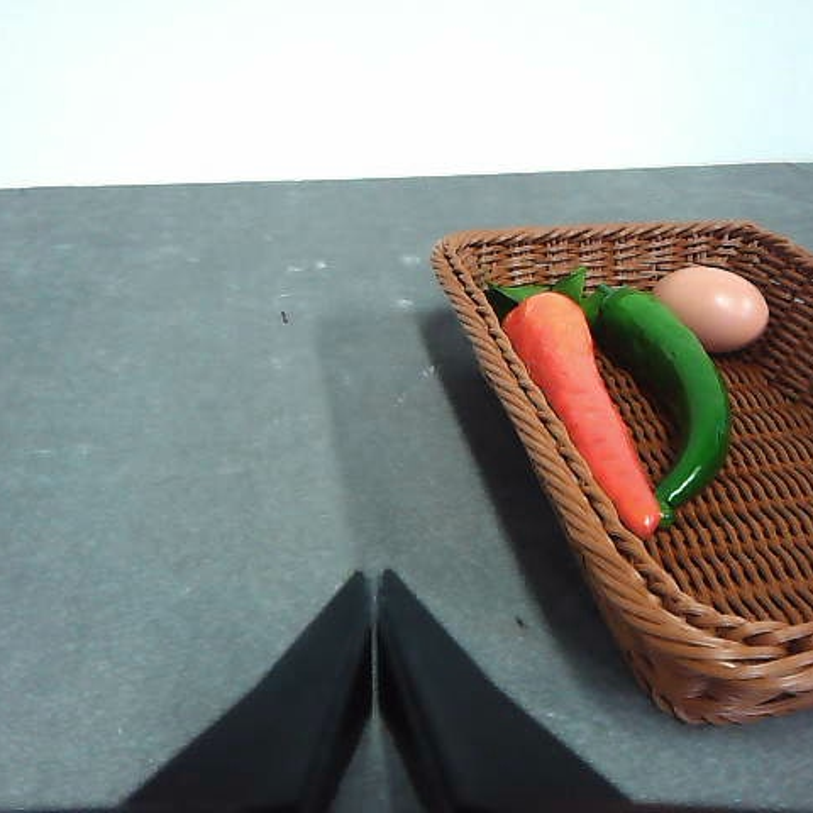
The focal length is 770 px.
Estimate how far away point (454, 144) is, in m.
0.74
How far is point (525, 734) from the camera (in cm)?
7.6
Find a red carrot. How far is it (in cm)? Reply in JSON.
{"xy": [581, 397], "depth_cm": 32.5}
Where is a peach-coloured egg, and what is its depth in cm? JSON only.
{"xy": [713, 305], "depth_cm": 39.7}
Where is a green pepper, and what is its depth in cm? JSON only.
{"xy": [678, 383], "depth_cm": 35.1}
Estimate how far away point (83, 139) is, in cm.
68.7
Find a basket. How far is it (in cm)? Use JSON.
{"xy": [568, 508], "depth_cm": 23.5}
